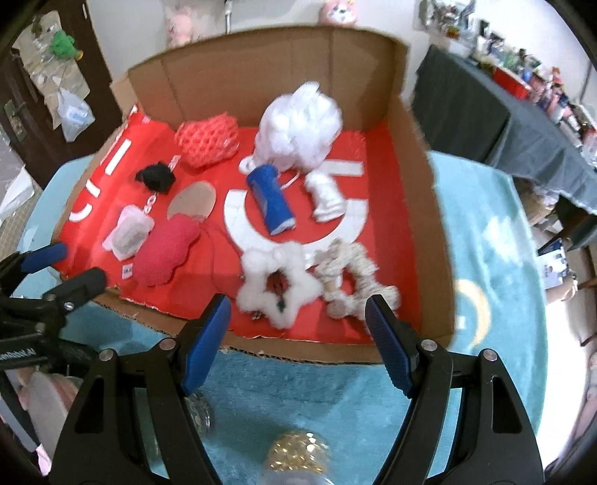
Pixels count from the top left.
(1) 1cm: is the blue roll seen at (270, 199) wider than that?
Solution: Yes.
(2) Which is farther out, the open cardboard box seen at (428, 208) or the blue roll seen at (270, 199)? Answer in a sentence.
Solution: When the open cardboard box seen at (428, 208) and the blue roll seen at (270, 199) are compared by camera distance, the farther is the blue roll.
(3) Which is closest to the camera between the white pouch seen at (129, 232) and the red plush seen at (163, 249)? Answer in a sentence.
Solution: For the white pouch seen at (129, 232) versus the red plush seen at (163, 249), closer to the camera is the red plush.
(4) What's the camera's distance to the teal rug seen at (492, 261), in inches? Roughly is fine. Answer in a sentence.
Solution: Relative to the camera, the teal rug seen at (492, 261) sits at a depth of 7in.
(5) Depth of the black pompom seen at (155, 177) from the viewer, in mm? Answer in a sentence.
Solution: The camera sees the black pompom seen at (155, 177) at a depth of 213mm.
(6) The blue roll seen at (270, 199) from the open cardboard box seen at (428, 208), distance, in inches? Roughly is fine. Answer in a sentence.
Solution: Measured in 3D, the distance from the blue roll seen at (270, 199) to the open cardboard box seen at (428, 208) is 5in.
